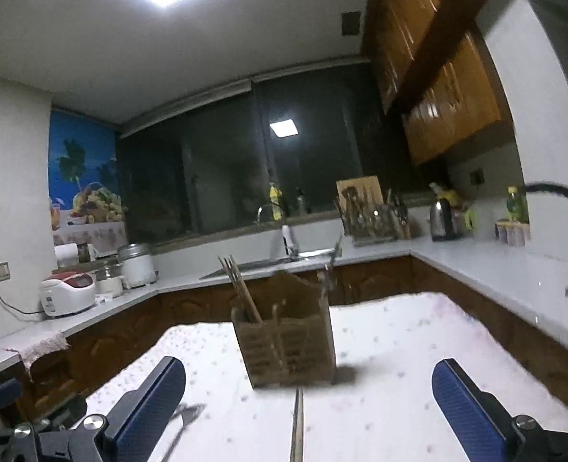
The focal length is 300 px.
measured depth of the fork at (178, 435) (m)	0.33
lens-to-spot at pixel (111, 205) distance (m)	2.23
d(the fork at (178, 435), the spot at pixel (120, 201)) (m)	2.49
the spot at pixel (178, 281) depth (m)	1.80
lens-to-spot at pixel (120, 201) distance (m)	2.37
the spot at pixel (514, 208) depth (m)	1.02
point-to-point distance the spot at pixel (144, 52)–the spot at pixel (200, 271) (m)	1.63
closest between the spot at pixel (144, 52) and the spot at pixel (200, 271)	spot at pixel (144, 52)
